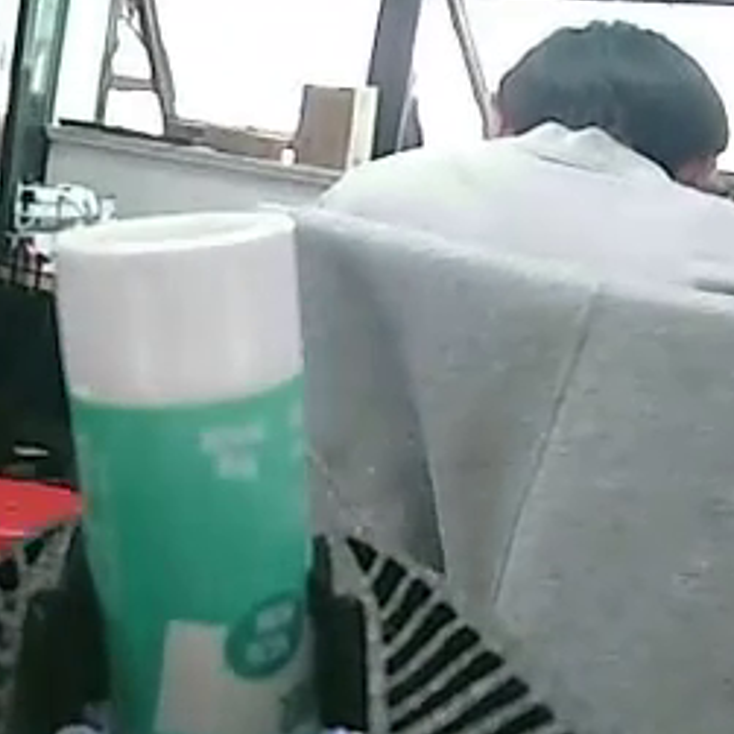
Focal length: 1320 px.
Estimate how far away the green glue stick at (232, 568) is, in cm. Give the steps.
Real size ~ 2.0 cm
Edges: (95, 578), (308, 564)
Apparent size = sqrt((308 - 95)**2 + (578 - 564)**2) = 213 px
Distance = focal length * real size / apparent size = 1320 * 2.0 / 213 = 12.4 cm
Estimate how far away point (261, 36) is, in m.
2.605
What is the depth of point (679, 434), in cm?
56.4
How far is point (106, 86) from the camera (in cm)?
275.1
